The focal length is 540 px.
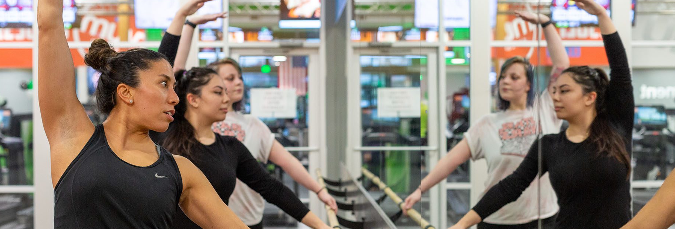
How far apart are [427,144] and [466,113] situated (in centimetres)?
23

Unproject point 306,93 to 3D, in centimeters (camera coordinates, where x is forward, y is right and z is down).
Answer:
(574, -33, -23)

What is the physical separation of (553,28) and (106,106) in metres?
1.58

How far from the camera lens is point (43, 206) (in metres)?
4.24

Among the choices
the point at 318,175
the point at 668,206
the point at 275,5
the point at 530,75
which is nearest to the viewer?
the point at 668,206

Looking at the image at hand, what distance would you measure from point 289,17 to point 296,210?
360 centimetres

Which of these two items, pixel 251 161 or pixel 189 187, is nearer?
pixel 189 187

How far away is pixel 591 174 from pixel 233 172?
1374mm

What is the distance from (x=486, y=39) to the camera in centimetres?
212

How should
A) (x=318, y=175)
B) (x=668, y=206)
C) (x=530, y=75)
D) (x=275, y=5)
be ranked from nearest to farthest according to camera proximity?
(x=668, y=206)
(x=530, y=75)
(x=318, y=175)
(x=275, y=5)

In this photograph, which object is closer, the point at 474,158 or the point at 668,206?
the point at 668,206

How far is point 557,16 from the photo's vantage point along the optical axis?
2.08 metres

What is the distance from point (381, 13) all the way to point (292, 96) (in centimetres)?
214

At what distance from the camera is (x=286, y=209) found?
2322 millimetres

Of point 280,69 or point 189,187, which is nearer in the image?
point 189,187

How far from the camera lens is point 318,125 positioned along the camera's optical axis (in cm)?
574

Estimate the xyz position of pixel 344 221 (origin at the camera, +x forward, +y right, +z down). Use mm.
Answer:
(3234, 40, 641)

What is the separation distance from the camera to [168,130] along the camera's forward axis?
236 cm

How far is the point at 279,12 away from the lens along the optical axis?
5.58 m

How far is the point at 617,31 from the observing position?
1985 millimetres

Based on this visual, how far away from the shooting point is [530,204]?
204cm

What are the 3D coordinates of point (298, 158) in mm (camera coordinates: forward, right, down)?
(5751, -417, 466)

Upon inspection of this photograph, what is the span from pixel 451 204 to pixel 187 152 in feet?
3.86
